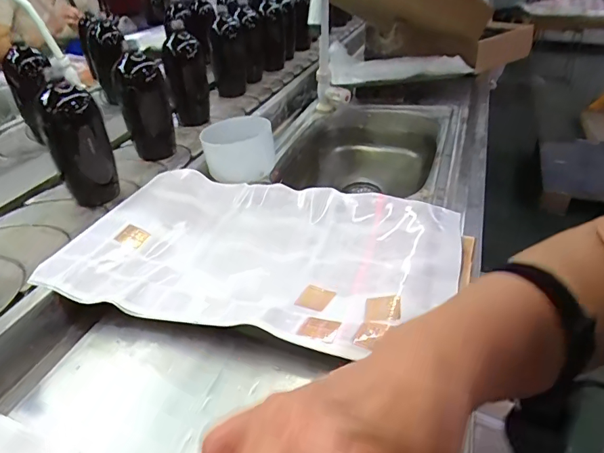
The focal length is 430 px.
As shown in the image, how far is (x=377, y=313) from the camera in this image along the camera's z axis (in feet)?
1.49

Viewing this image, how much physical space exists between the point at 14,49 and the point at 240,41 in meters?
0.50

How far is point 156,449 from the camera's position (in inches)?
14.83

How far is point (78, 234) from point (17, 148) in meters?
0.40

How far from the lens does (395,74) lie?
1.23 meters

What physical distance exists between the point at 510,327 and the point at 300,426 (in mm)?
136

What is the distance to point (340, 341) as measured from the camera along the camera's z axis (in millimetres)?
420

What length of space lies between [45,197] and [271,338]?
0.50 m

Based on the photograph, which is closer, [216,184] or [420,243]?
[420,243]

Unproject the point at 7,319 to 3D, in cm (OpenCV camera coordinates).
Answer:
(-33.1, 10.5, 48.3)

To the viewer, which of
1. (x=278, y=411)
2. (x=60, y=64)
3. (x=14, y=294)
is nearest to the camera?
(x=278, y=411)

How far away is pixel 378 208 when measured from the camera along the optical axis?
626 mm

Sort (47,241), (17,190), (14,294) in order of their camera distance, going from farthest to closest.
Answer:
(17,190)
(47,241)
(14,294)

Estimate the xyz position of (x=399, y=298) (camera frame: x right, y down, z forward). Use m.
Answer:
(0.106, 0.077, 0.465)

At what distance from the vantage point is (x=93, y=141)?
0.65 meters

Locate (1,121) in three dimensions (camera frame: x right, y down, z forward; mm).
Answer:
(-716, -251, 1022)

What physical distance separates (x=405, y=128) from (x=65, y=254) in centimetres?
80.3

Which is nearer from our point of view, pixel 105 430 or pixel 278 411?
pixel 278 411

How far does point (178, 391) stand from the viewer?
41.4 cm

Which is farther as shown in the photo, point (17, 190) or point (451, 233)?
point (17, 190)

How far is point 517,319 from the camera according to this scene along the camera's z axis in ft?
0.76

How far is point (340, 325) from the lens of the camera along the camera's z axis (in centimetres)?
44.3

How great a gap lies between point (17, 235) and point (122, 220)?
15.7 cm
